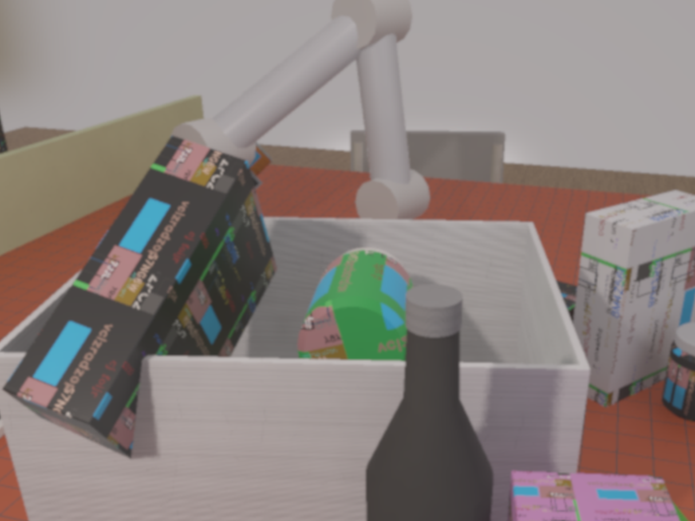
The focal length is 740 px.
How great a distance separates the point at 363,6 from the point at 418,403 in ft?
2.494

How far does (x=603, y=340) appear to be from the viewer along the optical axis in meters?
0.795

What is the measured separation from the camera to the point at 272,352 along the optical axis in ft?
2.701

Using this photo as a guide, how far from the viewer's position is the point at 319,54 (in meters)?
1.044

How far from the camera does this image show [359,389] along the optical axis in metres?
0.488

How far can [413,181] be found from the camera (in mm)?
1133

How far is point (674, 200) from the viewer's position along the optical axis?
32.26 inches

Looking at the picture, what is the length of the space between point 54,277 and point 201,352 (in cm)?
71.6

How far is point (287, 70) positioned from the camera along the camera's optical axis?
3.432 ft

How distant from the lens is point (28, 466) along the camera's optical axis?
1.768ft

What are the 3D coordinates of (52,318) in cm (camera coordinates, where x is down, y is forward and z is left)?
(3.8, 49.5, 19.1)

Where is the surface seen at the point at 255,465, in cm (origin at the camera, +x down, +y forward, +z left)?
(14.5, 52.0, 6.5)

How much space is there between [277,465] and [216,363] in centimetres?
8.9

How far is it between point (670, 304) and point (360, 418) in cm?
48.5
